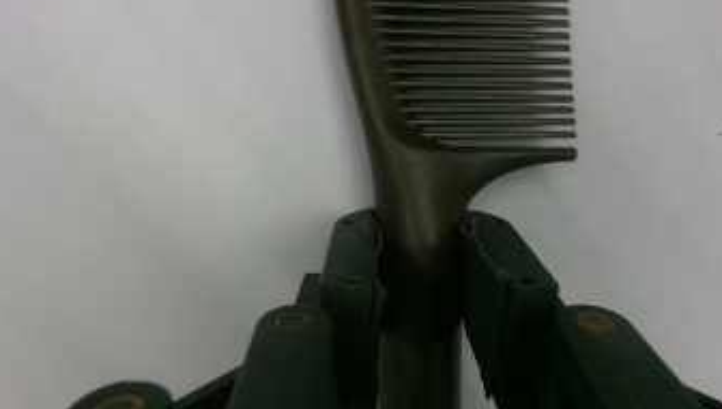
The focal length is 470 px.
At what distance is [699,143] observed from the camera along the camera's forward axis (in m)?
0.113

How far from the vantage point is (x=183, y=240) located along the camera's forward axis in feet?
0.338

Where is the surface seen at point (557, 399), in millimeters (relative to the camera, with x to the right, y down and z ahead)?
(28, 28, 64)

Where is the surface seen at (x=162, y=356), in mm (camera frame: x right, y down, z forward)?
(-45, 34, 105)

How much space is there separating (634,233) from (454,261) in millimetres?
59

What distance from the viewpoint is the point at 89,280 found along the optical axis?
0.334 ft

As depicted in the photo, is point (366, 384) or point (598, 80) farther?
point (598, 80)

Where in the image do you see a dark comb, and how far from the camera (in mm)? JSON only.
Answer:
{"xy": [463, 93], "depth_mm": 84}

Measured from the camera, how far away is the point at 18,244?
0.100m

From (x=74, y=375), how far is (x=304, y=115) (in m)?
0.076

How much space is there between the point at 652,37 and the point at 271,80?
9.0 cm

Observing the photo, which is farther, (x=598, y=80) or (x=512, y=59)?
(x=598, y=80)

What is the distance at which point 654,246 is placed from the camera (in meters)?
0.115

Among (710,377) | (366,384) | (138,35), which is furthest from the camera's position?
(710,377)

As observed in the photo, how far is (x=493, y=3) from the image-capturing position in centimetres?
8.4

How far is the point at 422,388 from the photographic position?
0.086 meters

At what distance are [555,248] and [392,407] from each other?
0.056 metres

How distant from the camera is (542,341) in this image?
0.068m
